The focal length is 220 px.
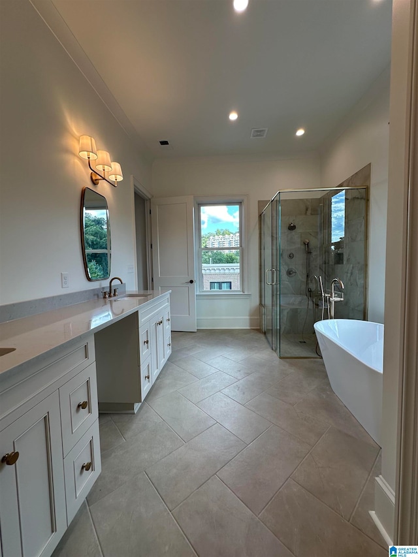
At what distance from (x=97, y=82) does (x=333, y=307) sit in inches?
136

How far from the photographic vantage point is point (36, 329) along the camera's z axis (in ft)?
3.37

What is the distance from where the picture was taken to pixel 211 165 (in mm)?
3752

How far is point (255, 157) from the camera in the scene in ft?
12.1

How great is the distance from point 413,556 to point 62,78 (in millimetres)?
3215

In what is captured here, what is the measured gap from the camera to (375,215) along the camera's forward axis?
2.37 meters

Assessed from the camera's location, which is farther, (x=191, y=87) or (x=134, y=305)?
(x=191, y=87)

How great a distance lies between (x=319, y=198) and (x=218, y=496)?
140 inches

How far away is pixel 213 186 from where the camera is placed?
12.4 feet

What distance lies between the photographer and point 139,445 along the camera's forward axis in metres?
1.43

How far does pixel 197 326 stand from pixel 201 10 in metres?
3.73

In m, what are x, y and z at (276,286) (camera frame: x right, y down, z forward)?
(0.95, 0.11, 3.06)

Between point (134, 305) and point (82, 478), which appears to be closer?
point (82, 478)

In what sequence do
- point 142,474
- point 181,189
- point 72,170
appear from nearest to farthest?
point 142,474 < point 72,170 < point 181,189

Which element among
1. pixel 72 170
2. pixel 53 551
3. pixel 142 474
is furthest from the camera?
pixel 72 170

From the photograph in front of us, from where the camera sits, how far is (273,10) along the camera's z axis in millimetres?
1535

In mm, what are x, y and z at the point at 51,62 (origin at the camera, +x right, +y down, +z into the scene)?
(-1115, -1534, 1537)

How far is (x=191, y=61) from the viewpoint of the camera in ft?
6.27

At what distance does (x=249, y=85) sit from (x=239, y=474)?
3.21m

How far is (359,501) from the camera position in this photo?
1068 millimetres

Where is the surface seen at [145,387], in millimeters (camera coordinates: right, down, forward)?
(-526, 911, 1809)

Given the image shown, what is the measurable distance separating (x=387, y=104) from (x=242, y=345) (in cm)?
310

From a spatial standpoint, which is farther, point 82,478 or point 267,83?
point 267,83
